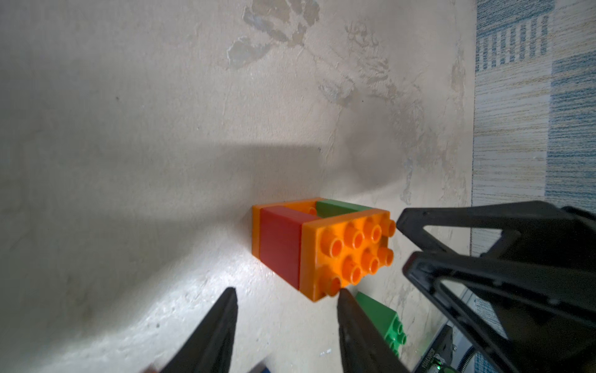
Prompt: how far away is the point at (120, 109) from the camera in this shot
Response: 91 mm

Prompt: Who's farther from the camera here, the point at (179, 355) or the point at (141, 282)?
Response: the point at (141, 282)

Prompt: How far away does the point at (468, 152) sit from the point where this was shot?
Response: 430 mm

Prompt: How far back from the lens is the point at (165, 191)?
Response: 103 mm

Prompt: Could you figure out which of the point at (131, 331) and the point at (299, 68) is farther away?
Response: the point at (299, 68)

Prompt: The point at (141, 282) from the point at (299, 68), distance?
Response: 153 mm

